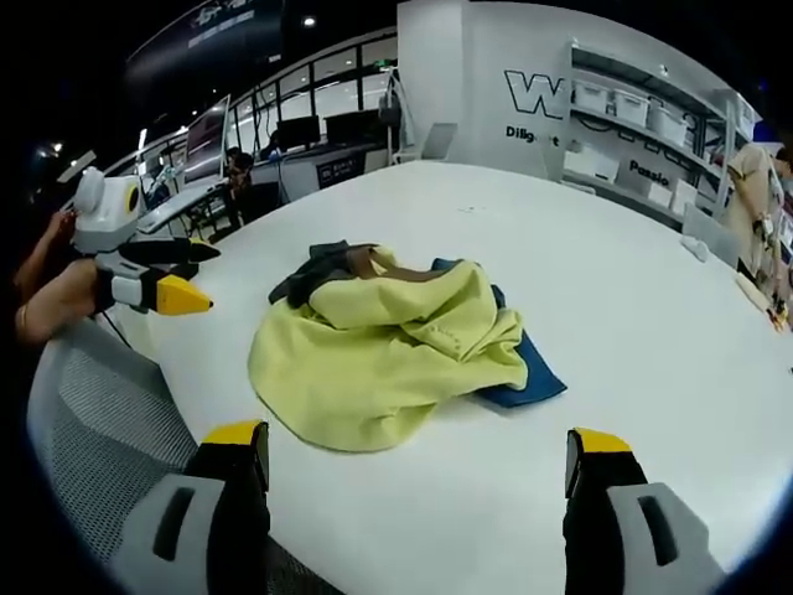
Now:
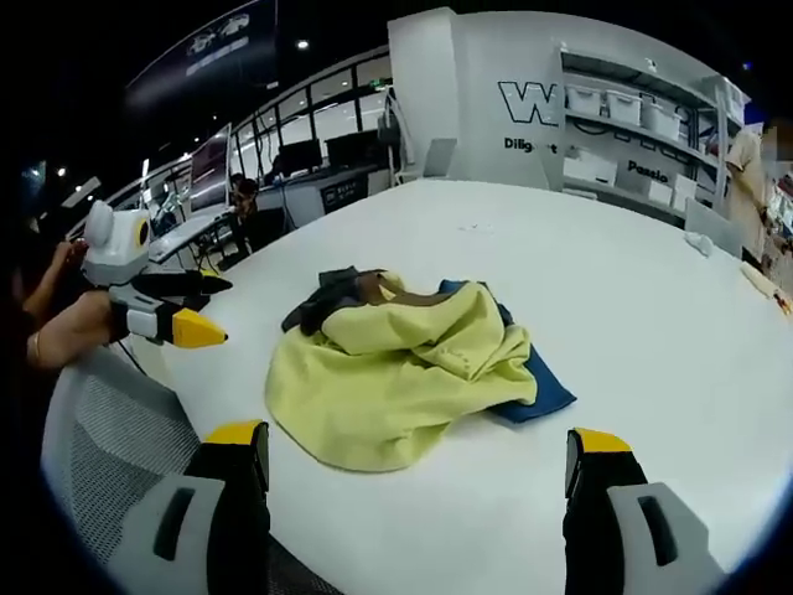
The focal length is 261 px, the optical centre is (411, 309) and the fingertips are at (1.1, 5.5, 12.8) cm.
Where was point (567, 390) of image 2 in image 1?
[558, 378]
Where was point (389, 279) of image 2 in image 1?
[381, 254]
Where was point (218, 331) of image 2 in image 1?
[203, 298]
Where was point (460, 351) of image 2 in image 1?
[451, 330]
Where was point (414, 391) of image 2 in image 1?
[402, 369]
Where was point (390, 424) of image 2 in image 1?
[376, 402]
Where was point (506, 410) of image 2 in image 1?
[495, 394]
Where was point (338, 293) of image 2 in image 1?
[329, 265]
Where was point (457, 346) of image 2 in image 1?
[448, 325]
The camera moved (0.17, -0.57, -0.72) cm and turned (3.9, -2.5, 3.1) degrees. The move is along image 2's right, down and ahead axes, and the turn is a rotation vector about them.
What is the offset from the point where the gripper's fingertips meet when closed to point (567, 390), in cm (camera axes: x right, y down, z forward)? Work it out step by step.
Match in image 1: (558, 378)
Lens distortion: too large to triangulate
Depth by eye ≈ 19.5 cm
Right of the camera ≈ 13.9 cm
Down from the camera ≈ 7.2 cm
From the fingertips = (right, down, depth) - fingertips = (13.9, 7.2, 19.5) - (1.1, 5.5, 12.8) = (12.8, 1.7, 6.7) cm
Would closing now pinch that exact spot? no
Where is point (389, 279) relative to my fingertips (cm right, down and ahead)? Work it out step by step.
Match in image 1: (381, 254)
Lens distortion: small
Without the rotation = (381, 254) rotated by (-3.9, 2.5, -3.1) degrees = (390, 274)
Parallax in y = 274 - 279 = -5 px, too small to triangulate
Depth by eye ≈ 30.3 cm
Right of the camera = (x - centre x) · depth / focal length = (389 - 411) · 30.3 / 261 = -2.6 cm
Down from the camera = (y - centre y) · depth / focal length = (279 - 309) · 30.3 / 261 = -3.5 cm
From the fingertips = (right, down, depth) - fingertips = (-2.6, -3.5, 30.3) - (1.1, 5.5, 12.8) = (-3.7, -9.0, 17.5) cm
Would closing now pinch that exact spot? no
